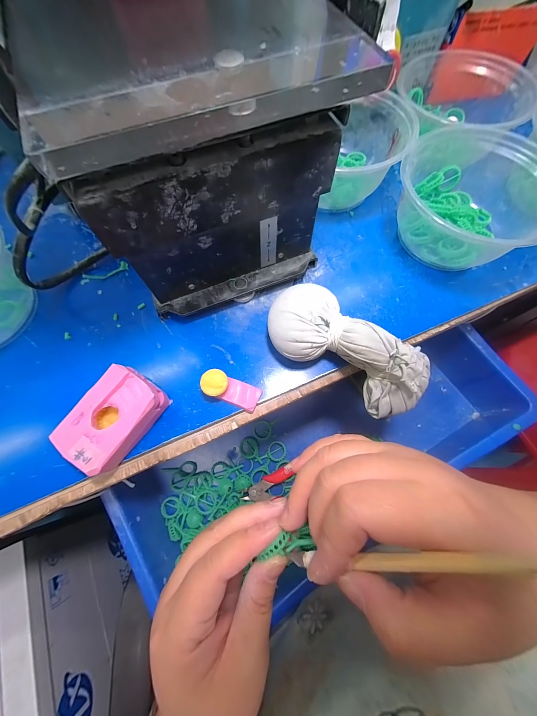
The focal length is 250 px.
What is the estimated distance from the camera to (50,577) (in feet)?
1.07

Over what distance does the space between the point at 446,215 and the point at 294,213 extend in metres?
0.16

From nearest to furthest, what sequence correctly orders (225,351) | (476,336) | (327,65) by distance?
(327,65), (225,351), (476,336)

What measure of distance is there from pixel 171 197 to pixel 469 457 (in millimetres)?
341

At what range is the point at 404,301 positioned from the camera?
0.777 feet

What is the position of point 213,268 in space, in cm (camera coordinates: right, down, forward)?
(-4.6, -7.5, 21.2)

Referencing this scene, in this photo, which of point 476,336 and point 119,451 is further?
point 476,336

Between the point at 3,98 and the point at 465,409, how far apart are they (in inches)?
18.02

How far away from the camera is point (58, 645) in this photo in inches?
11.83

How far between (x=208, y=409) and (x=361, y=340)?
5.21 inches

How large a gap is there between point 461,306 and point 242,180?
221 millimetres

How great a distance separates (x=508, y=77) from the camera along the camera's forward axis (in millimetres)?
267

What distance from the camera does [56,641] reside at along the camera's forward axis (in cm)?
30.1

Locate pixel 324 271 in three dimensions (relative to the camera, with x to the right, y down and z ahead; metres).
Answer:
(0.056, -0.087, 0.252)

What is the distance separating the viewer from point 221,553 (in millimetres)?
134

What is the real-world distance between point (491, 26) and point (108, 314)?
514 millimetres

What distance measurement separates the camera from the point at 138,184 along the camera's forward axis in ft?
0.43

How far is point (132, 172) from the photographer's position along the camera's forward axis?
13.5 cm

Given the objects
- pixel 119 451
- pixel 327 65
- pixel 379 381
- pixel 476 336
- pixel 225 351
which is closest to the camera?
pixel 327 65

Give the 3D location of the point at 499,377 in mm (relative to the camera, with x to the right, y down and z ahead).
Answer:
(260, 22, 282)

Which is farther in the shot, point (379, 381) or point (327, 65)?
point (379, 381)

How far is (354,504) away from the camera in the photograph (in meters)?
0.10

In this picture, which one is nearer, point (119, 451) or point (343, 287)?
point (119, 451)
